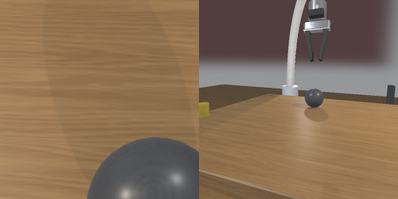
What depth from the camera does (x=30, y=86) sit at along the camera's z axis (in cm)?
34.0

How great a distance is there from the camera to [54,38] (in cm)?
34.9

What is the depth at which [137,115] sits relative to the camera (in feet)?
1.067

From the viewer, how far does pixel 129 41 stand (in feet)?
1.120

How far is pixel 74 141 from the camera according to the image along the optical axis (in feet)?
1.066

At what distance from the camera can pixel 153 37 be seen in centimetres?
34.0
